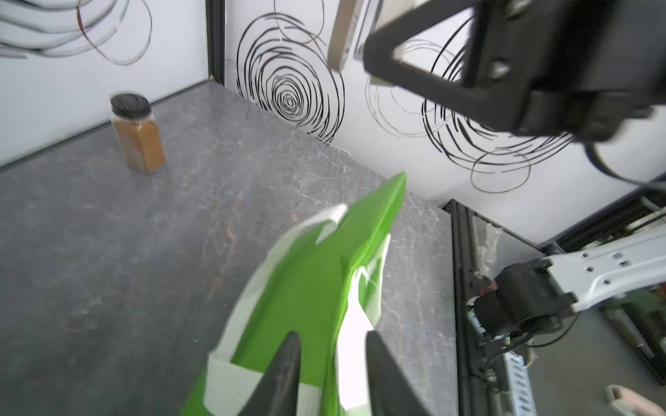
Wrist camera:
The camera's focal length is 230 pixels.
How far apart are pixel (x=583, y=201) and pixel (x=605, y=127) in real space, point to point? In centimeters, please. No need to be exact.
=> Around 67 cm, point to point.
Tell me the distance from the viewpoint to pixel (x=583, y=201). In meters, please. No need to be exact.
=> Maybe 0.55 m.
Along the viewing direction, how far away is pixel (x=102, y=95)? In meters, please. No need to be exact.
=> It's about 0.42 m away.
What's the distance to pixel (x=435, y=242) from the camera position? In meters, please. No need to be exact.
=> Maybe 0.52 m.
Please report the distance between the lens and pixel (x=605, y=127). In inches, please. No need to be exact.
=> Depth: 4 in.
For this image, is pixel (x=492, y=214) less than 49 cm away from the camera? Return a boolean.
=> False
